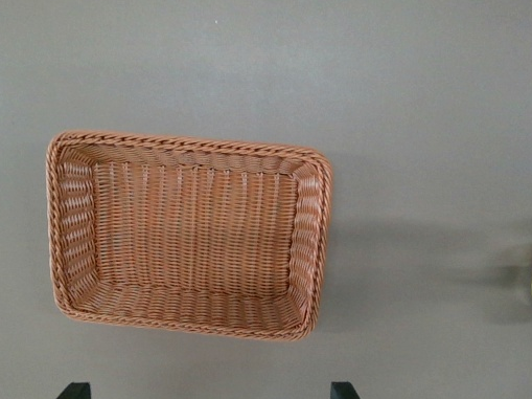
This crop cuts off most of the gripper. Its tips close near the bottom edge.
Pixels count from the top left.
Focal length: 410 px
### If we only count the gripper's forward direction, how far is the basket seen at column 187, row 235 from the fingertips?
roughly 394 mm

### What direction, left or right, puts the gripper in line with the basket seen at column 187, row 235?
left

